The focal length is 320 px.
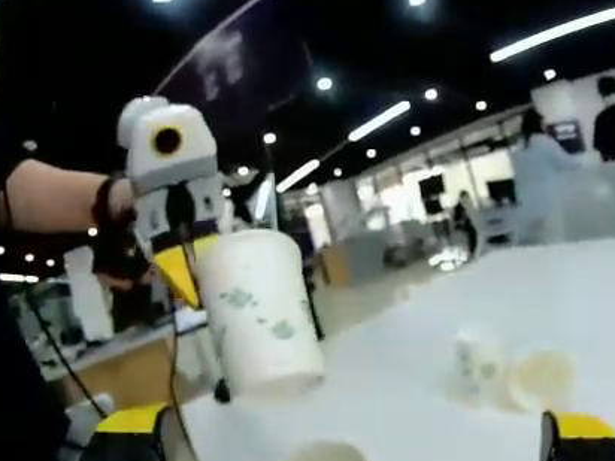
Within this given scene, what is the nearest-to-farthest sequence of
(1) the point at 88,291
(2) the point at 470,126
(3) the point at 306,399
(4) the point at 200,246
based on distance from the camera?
(4) the point at 200,246 → (3) the point at 306,399 → (1) the point at 88,291 → (2) the point at 470,126

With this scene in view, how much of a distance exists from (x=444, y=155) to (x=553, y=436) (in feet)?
18.751

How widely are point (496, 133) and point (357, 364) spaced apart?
5436 millimetres

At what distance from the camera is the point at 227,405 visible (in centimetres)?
48.2

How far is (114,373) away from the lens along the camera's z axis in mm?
1503

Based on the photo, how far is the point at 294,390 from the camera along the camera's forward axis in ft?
0.472

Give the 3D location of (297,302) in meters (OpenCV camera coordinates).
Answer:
(-0.005, 0.037, 0.162)

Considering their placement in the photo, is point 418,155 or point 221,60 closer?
point 221,60

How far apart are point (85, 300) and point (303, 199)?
4023 millimetres

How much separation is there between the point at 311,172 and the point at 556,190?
15.935 feet

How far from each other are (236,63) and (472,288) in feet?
2.692

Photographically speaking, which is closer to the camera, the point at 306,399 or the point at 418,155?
the point at 306,399

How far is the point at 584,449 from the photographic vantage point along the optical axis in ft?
0.146

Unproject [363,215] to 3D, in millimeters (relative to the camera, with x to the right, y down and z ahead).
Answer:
(956, -264, 5399)

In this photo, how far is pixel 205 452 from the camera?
338 millimetres

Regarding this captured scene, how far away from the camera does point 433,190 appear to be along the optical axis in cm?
455.3

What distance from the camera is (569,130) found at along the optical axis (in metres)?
2.073

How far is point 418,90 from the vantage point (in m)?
4.027

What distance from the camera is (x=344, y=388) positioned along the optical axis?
43.3 centimetres

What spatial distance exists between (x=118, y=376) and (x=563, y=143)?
12.770 feet

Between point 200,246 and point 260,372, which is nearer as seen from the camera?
point 260,372

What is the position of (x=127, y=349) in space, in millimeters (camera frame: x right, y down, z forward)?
(-1094, 651, 1564)

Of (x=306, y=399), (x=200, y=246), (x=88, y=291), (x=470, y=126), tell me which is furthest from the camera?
(x=470, y=126)
